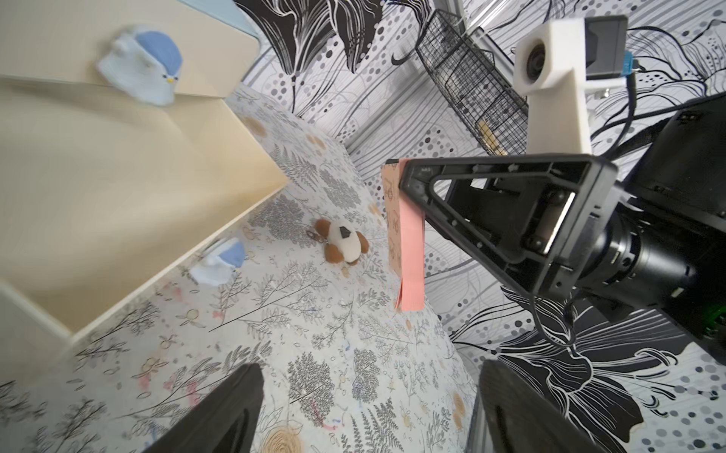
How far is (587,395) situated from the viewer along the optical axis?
544 millimetres

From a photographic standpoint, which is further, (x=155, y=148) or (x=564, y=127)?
(x=155, y=148)

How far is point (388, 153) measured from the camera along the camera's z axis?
2.600ft

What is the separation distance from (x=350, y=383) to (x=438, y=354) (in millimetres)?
290

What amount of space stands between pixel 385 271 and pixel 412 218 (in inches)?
16.55

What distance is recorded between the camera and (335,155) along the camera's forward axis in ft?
2.256

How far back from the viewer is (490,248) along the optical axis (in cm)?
12.5

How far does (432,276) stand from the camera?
718 mm

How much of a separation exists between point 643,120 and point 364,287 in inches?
25.96

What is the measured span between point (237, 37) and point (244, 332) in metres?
0.217

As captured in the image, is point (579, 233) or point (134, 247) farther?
point (134, 247)

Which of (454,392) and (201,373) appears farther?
(454,392)

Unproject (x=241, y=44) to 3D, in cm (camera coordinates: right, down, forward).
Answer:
(-8.2, -11.2, 16.7)

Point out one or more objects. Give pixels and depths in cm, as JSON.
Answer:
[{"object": "small brown-and-white plush", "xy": [343, 244], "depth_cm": 40.8}]

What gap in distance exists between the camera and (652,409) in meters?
0.497

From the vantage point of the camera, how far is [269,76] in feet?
1.709

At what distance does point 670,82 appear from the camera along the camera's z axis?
20.14 inches

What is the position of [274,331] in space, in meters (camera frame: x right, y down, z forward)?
(-0.094, 0.099, 0.259)
